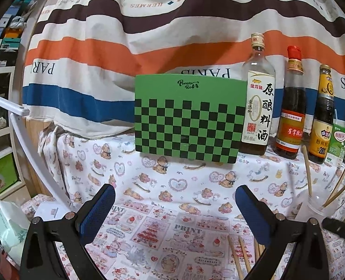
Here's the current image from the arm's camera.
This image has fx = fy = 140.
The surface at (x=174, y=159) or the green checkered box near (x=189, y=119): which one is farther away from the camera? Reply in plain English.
The surface at (x=174, y=159) sits farther back.
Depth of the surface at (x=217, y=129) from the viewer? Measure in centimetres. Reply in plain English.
Around 20.6 cm.
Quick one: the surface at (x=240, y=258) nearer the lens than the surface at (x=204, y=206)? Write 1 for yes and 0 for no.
1
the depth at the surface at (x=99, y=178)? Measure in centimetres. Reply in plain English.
The surface at (x=99, y=178) sits about 32.2 cm away.
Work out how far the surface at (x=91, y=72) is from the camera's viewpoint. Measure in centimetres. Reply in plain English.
Roughly 25.0 cm from the viewpoint.
